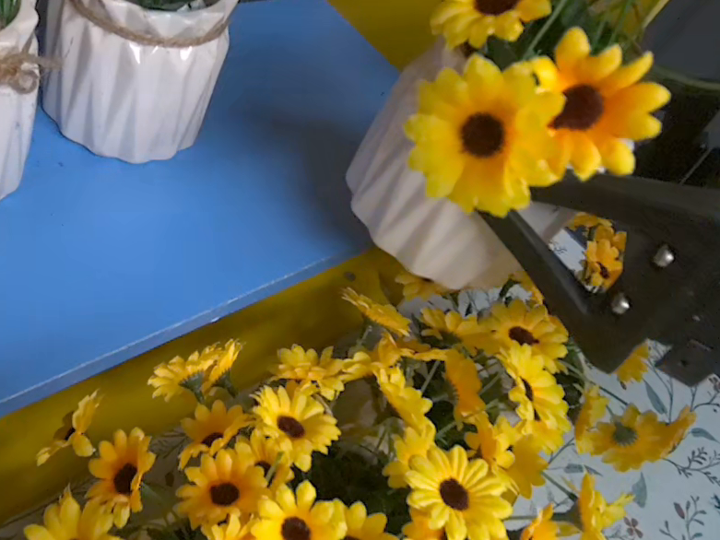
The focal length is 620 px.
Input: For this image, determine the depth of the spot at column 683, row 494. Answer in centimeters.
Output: ~57.0 cm.
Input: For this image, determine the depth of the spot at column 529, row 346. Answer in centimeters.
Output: ~33.0 cm.
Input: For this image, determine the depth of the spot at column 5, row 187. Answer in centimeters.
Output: ~23.8 cm.
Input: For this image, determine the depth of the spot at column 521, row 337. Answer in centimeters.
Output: ~34.7 cm.
